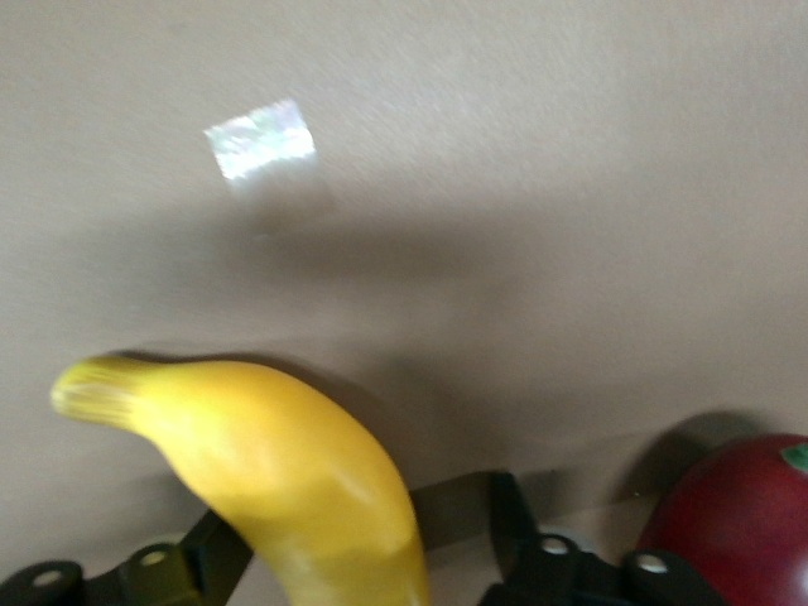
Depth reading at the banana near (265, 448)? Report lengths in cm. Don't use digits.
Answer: eleven centimetres
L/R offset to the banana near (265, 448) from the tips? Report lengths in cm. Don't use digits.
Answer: two centimetres to the left
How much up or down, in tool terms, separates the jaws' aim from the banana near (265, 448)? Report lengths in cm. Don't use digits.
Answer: three centimetres up
